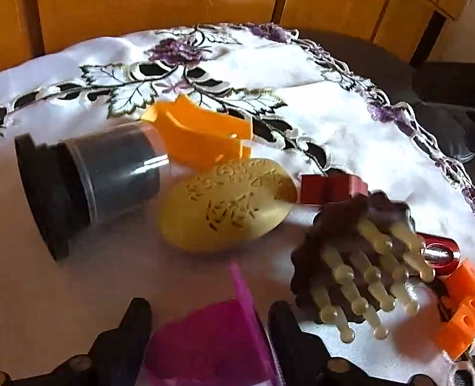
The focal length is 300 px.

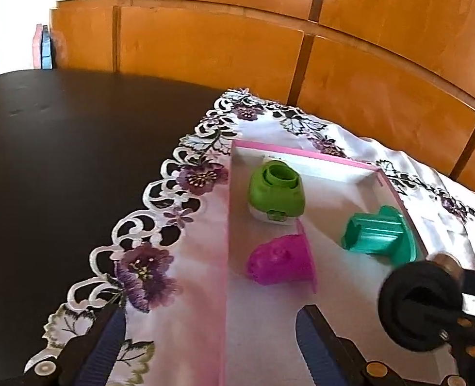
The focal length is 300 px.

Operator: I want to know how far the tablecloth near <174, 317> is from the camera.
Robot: 18.4 cm.
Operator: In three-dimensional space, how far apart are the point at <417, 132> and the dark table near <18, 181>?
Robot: 64.5 cm.
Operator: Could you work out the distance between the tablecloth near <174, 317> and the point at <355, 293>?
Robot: 14.6 cm.
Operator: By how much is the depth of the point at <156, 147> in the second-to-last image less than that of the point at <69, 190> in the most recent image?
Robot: 13.5 cm.
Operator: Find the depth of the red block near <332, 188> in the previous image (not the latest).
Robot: 14.6 cm.
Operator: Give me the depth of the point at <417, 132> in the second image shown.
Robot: 50.0 cm.
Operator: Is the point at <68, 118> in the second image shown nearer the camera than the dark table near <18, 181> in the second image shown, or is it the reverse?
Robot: The dark table near <18, 181> in the second image shown.
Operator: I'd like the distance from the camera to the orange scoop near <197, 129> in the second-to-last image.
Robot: 16.5 cm.
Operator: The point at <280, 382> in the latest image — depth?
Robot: 15.8 cm.
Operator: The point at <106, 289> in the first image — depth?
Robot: 11.5 cm.
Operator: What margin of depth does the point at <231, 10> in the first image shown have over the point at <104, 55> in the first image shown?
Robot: 15.9 cm.
